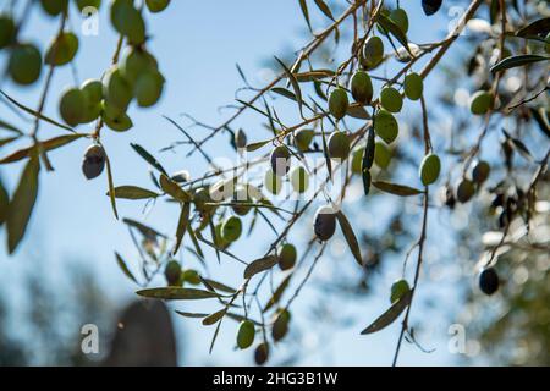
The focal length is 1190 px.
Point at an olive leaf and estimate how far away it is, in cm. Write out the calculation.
Position in the image: (22, 203)
Edges: (10, 253), (36, 150)
Size in pixels = √((36 − 10)² + (253 − 150)²) = 106 px
True size ≈ 5.1 cm
Distance = focal length × true size ÷ size in pixels = 1190 × 5.1 ÷ 106 = 57.3 cm
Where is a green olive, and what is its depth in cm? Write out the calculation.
Position in the image: (25, 64)
Edges: (23, 84), (26, 44)
Size in pixels = √((26 − 23)² + (84 − 44)²) = 40 px
True size ≈ 1.9 cm
Distance = focal length × true size ÷ size in pixels = 1190 × 1.9 ÷ 40 = 56.5 cm
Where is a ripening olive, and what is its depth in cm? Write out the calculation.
Position in the image: (117, 89)
Edges: (111, 67), (122, 110)
Size in pixels = √((122 − 111)² + (110 − 67)²) = 44 px
True size ≈ 2.2 cm
Distance = focal length × true size ÷ size in pixels = 1190 × 2.2 ÷ 44 = 59.5 cm
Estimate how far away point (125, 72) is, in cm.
57.7
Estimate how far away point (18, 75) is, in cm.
54.8
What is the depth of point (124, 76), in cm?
58.1
